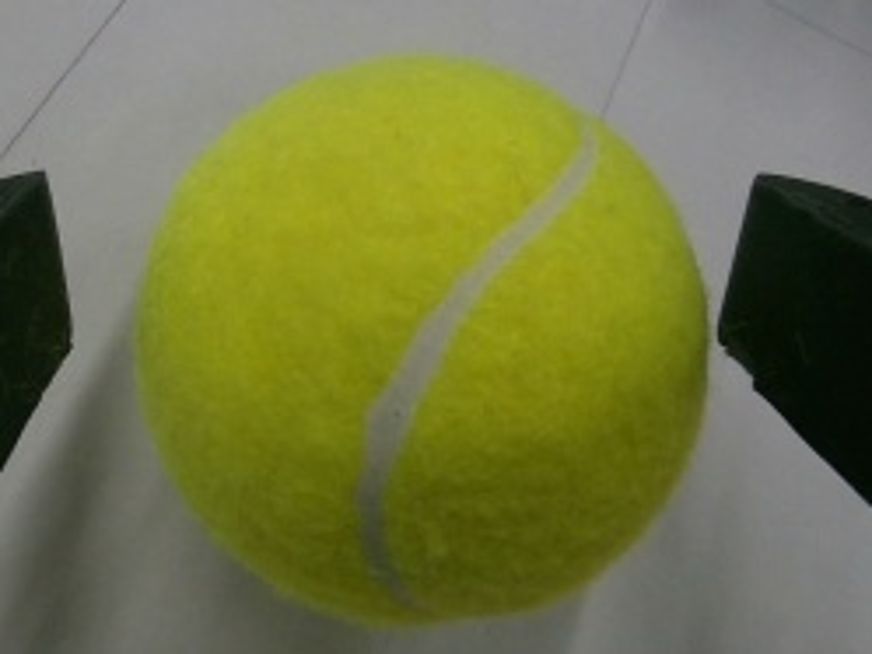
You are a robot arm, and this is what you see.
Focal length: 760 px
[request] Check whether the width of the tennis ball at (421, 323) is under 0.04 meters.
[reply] no
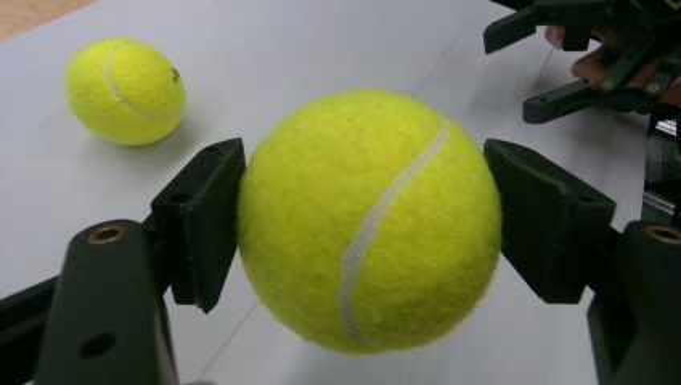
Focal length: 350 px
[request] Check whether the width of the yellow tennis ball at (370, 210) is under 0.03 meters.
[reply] no
